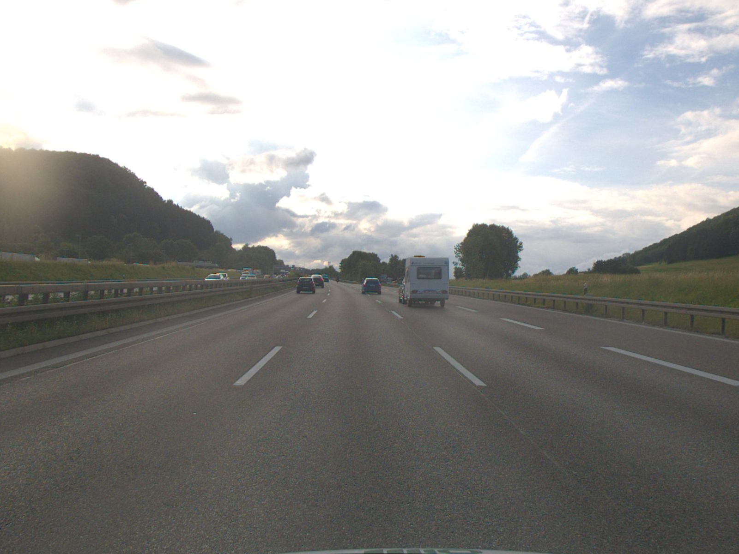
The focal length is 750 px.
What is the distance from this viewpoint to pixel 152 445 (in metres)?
6.77

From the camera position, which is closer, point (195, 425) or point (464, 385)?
point (195, 425)

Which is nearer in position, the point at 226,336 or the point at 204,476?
the point at 204,476

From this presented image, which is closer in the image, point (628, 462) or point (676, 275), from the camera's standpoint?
point (628, 462)

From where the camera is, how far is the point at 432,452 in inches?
257

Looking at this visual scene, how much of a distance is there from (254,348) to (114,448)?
30.4 feet

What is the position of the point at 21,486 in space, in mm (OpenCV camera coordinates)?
(-2545, 1460, 5511)

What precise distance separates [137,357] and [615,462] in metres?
10.2

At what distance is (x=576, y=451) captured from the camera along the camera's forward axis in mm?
6566

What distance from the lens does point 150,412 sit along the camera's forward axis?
8.41 meters

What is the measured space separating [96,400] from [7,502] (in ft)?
14.1

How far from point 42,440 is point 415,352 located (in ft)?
29.7

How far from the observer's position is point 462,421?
7.95 metres

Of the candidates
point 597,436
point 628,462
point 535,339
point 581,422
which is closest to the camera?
point 628,462

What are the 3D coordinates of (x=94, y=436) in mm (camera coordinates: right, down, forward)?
(-2617, 1445, 7158)

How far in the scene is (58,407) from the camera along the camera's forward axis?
8.75m

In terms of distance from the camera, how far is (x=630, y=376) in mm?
11674

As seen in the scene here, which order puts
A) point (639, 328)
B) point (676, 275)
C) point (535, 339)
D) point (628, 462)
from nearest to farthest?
point (628, 462)
point (535, 339)
point (639, 328)
point (676, 275)

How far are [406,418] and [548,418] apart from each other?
5.05 ft

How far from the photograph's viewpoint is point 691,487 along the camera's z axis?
5469 mm

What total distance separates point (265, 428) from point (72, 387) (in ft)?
13.6

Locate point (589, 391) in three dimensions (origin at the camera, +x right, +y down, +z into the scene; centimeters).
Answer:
(298, 147, 1005)

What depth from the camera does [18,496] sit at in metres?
5.16
